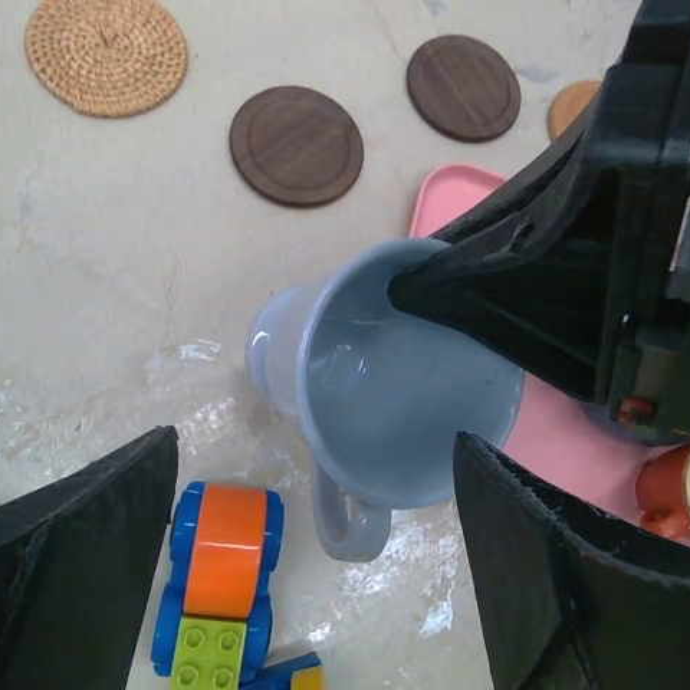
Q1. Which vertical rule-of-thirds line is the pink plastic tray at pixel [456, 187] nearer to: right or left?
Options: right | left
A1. right

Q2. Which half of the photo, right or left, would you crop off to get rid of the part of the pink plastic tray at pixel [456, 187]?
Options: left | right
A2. right

